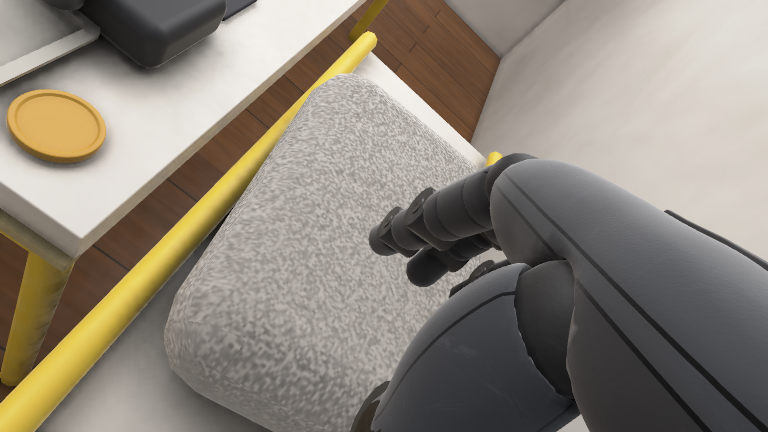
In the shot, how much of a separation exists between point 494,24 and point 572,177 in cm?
332.1

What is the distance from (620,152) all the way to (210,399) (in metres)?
1.190

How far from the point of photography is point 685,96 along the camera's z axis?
3.930ft

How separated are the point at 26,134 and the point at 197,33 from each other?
8.50 inches

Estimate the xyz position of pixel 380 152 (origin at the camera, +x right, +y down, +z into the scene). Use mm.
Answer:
(-4, -73, 559)

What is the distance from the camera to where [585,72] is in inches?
72.69

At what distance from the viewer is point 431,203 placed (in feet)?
0.542

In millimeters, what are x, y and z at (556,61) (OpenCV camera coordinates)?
(794, -711, 2231)

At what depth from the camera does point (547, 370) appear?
0.081m

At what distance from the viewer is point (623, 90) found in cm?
149.0

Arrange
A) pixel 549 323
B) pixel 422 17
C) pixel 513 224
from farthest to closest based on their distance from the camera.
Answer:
1. pixel 422 17
2. pixel 513 224
3. pixel 549 323

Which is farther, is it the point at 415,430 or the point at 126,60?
the point at 126,60

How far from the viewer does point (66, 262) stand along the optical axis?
1.410ft

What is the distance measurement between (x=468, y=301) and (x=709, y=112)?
124.2 cm

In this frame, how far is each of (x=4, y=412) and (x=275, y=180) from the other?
0.879 feet

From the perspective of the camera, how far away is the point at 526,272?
92 mm

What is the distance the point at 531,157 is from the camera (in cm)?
13.5

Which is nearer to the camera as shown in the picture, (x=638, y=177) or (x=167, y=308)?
(x=167, y=308)

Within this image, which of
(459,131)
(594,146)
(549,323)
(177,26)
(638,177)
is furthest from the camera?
(459,131)

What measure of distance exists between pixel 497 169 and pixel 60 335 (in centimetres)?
118.2

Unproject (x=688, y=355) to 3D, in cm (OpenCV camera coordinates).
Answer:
(3.7, 1.7, 5.8)

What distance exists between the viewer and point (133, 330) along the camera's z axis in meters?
0.427

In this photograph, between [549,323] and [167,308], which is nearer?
[549,323]
